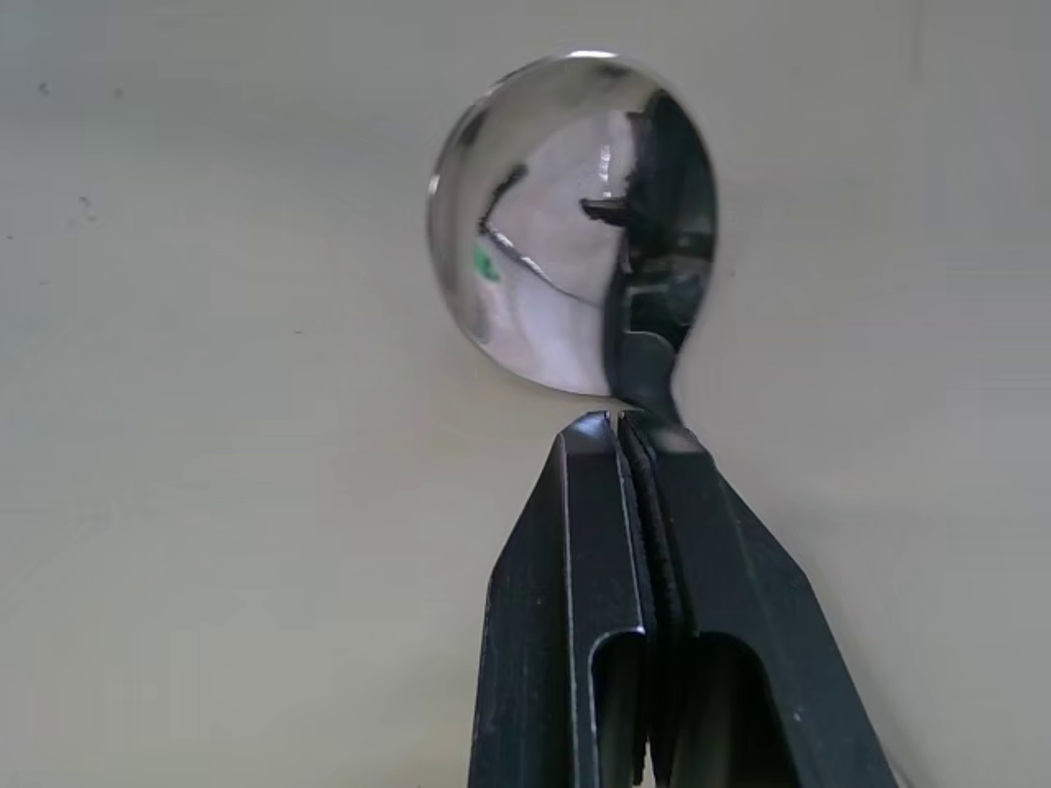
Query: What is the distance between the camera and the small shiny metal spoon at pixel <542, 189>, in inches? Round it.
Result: About 4 in from the camera.
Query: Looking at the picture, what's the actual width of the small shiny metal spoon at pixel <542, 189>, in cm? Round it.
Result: 5 cm wide.
